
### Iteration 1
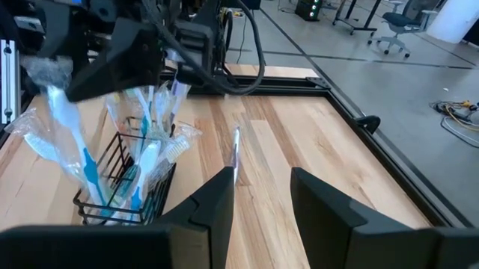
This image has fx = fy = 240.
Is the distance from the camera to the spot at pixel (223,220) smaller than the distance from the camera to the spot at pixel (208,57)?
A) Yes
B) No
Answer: A
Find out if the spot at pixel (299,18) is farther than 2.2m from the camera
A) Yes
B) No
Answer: A
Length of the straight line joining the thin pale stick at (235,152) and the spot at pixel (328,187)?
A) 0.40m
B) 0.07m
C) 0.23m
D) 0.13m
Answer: A
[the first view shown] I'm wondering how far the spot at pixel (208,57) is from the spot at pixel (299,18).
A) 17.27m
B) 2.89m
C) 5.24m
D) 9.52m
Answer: C
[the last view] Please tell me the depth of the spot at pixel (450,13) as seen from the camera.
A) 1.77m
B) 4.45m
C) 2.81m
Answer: B

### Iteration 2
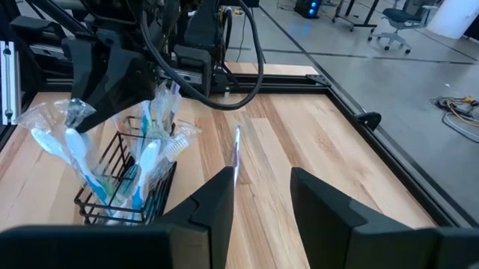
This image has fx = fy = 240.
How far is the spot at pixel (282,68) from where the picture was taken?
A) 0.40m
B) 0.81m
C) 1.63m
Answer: B
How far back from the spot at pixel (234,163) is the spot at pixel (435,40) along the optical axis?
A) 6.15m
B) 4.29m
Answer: B
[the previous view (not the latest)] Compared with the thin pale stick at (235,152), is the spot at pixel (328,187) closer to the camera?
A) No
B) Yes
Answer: B
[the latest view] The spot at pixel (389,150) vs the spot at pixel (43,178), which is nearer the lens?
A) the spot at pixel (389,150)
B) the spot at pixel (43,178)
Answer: B
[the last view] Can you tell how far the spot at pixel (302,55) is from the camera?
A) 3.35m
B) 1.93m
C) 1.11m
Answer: A
